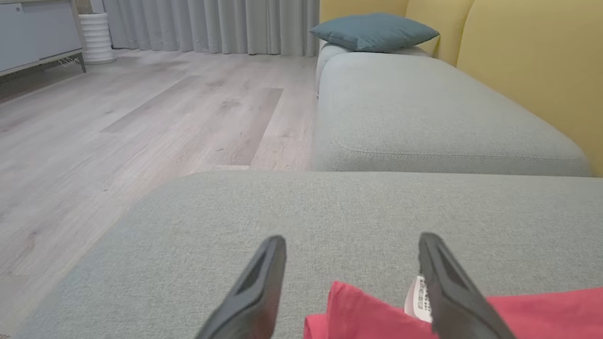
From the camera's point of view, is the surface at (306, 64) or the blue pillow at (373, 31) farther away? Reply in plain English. The surface at (306, 64) is the farther one.
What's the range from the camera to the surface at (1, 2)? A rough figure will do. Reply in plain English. That's 208 centimeters.
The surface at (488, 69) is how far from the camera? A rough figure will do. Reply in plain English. About 121 centimeters.
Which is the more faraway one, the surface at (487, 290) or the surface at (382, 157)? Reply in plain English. The surface at (382, 157) is the farther one.
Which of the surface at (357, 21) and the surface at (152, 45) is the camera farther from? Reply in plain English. The surface at (152, 45) is the more distant one.
